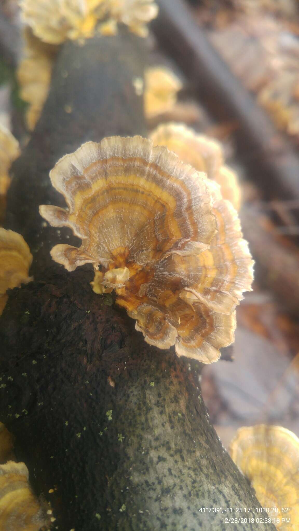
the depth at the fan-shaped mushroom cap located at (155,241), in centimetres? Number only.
9.3
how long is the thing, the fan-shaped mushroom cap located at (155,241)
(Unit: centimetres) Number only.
5.2
